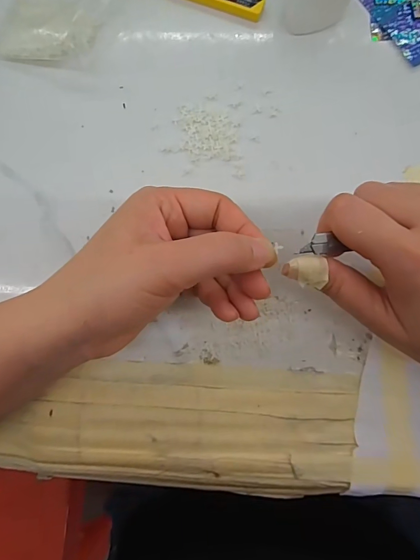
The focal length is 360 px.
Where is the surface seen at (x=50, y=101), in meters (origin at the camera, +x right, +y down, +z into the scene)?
(-0.114, -0.128, 0.237)

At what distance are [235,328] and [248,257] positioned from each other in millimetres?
78

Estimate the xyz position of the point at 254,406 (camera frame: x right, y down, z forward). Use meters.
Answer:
(0.026, 0.074, 0.231)

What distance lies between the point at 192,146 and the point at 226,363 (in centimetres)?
14.5

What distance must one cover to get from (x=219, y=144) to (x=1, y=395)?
0.639 feet

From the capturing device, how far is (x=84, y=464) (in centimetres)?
23.4

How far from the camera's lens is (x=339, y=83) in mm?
246

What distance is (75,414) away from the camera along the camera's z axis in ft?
0.744

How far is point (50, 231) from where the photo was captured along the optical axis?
0.781ft

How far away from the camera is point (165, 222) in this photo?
0.598 feet

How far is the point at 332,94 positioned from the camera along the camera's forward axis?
24.6 cm

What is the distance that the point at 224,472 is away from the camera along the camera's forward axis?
232mm

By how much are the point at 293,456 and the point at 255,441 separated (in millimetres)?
23

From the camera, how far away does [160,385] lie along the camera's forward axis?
234 mm

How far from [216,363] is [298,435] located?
0.201ft

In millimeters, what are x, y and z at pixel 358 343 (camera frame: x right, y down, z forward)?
(92, 38, 240)

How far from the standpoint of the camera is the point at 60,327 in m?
0.163

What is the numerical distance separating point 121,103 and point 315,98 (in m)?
0.137
